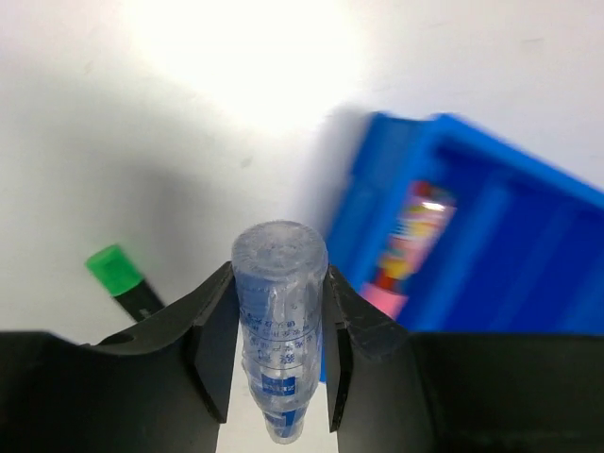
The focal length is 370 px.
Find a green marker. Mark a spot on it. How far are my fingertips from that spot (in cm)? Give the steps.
Where the fingertips would meet: at (281, 271), depth ≈ 14.9 cm
Green marker: at (109, 264), depth ≈ 27.4 cm
Forward = object depth - fingertip depth = 27.4 - 14.9 = 12.5 cm
Right of the fingertips ≈ -13.2 cm
Down from the fingertips ≈ 0.9 cm
Straight-line distance = sqrt(forward^2 + right^2 + down^2) = sqrt(12.5^2 + (-13.2)^2 + 0.9^2) = 18.2 cm
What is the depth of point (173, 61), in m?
0.250
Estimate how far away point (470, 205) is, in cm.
30.0
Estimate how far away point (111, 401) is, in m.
0.053
